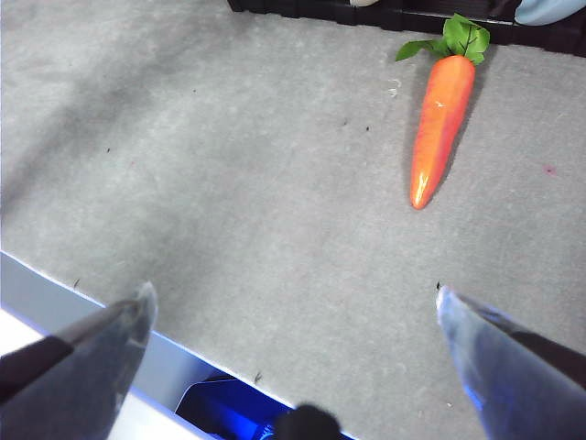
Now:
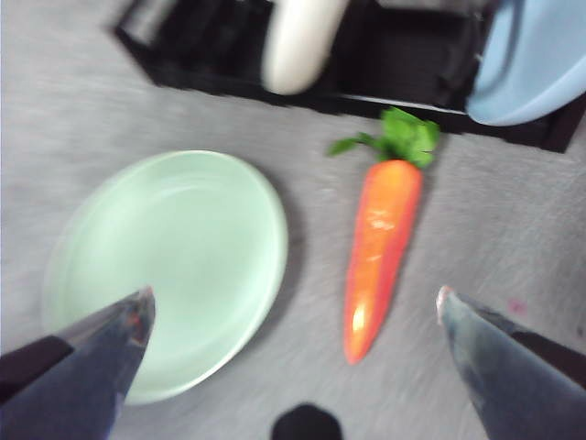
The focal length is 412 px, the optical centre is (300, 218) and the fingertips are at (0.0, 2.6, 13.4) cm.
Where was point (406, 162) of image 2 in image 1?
[464, 58]
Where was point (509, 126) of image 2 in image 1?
[547, 26]
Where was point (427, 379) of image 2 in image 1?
[475, 221]
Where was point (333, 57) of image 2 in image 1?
out of view
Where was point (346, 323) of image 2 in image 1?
[412, 179]
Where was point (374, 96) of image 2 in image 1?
[436, 12]
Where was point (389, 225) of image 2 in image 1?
[449, 106]
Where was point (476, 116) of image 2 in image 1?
[519, 17]
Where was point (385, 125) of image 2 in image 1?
[445, 31]
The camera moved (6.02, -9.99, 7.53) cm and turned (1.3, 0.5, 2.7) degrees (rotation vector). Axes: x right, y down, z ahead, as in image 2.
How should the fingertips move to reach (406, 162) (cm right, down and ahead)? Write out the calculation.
Match in image 1: (464, 58)
Lens distortion: small
Corrected for the turn = (464, 58) rotated by (-1.3, -0.5, -2.7) degrees = (451, 62)
Shift in y = 62 - 162 = -100 px
Pixels from centre = 62 - 218 = -156 px
Depth = (focal length · move down - pixels from centre · move ahead) / shift = (412 · (-9.99) - (-156) · 7.53) / (-100) = (-4115.88 - (-1174.68)) / (-100) = -2941.2 / (-100) = 29.4 cm
Right of the camera = (x - centre x) · depth / focal length = (406 - 300) · 29.4 / 412 = 7.6 cm
Down from the camera = (y - centre y) · depth / focal length = (162 - 218) · 29.4 / 412 = -4.0 cm
Offset = (right, down, depth) - fingertips = (7.6, -4.0, 29.4) - (0.0, 2.6, 13.4) = (7.6, -6.6, 16.0) cm
Between the fingers? no
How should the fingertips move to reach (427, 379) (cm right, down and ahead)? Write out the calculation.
Match in image 1: (475, 221)
Lens distortion: small
Corrected for the turn = (475, 221) rotated by (-1.3, -0.5, -2.7) degrees = (471, 222)
Shift in y = 222 - 379 = -157 px
Pixels from centre = 222 - 218 = 4 px
Depth = (focal length · move down - pixels from centre · move ahead) / shift = (412 · (-9.99) - 4 · 7.53) / (-157) = (-4115.88 - 30.12) / (-157) = -4146 / (-157) = 26.4 cm
Right of the camera = (x - centre x) · depth / focal length = (427 - 300) · 26.4 / 412 = 8.1 cm
Down from the camera = (y - centre y) · depth / focal length = (379 - 218) · 26.4 / 412 = 10.3 cm
Offset = (right, down, depth) - fingertips = (8.1, 10.3, 26.4) - (0.0, 2.6, 13.4) = (8.1, 7.7, 13.0) cm
Between the fingers? no
